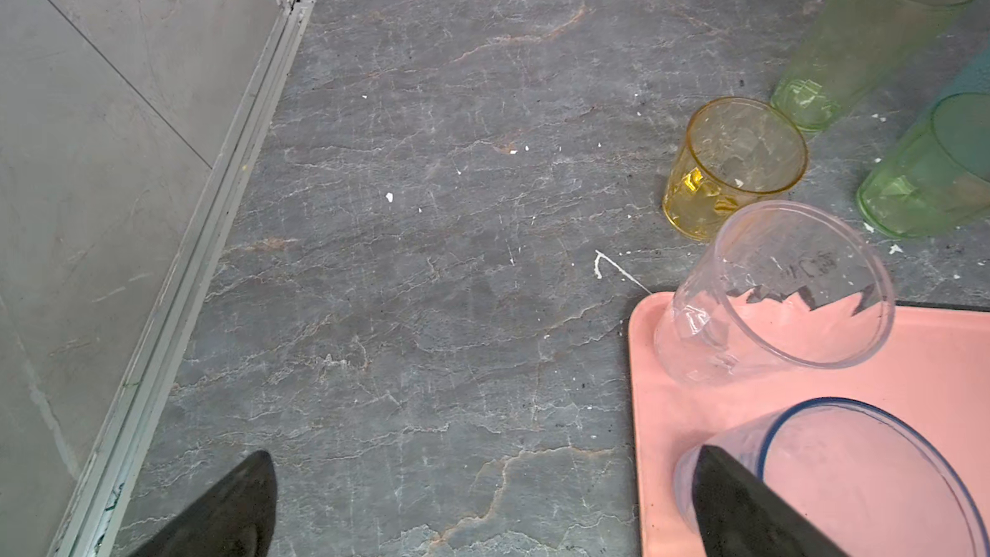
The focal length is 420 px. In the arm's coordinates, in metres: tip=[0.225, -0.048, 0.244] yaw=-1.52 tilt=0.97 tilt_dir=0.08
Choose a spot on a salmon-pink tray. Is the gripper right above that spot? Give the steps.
Salmon-pink tray: pixel (979, 379)
Where the gripper would land: (497, 485)
Gap right in the picture ≈ 0.362 m
Gap up in the picture ≈ 0.062 m
Picture right, in the arm's axes = (cos(yaw), sin(yaw)) = (cos(-1.52), sin(-1.52)) = (0.051, -0.999)
Picture up, in the arm's axes = (-sin(yaw), cos(yaw)) = (0.999, 0.051)
Move = gap right × picture right + gap up × picture up = 0.362 × (0.051, -0.999) + 0.062 × (0.999, 0.051) = (0.080, -0.358) m
New position = tip + move = (0.225, -0.048) + (0.080, -0.358) = (0.305, -0.406) m
Distance to move = √(0.080² + (-0.358)²) = 0.367 m
Lined up (within 0.02 m)? 0.367 ≥ 0.02, so no
